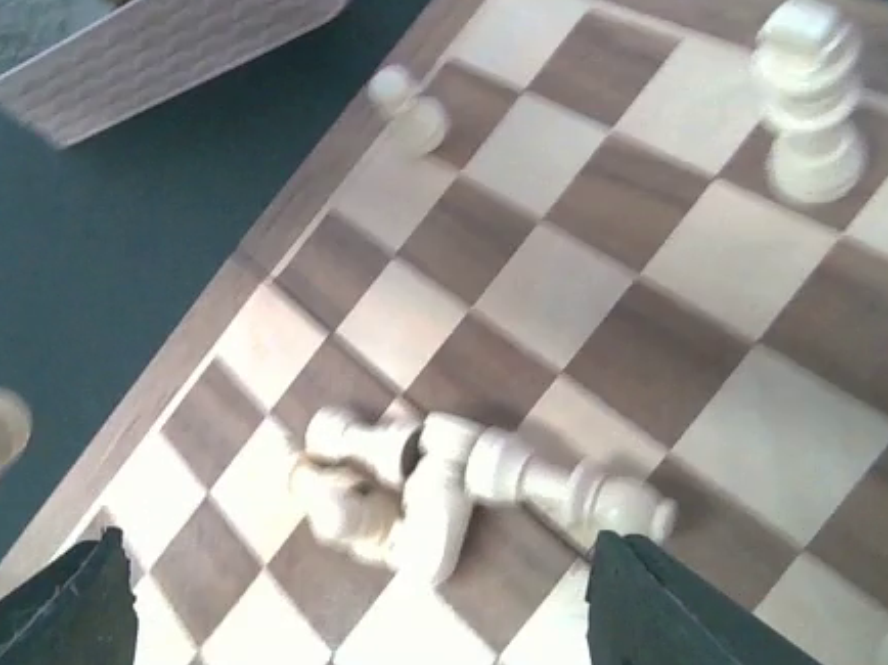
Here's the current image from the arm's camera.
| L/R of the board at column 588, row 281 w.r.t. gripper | Right |
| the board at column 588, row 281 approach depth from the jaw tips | 10.9 cm |
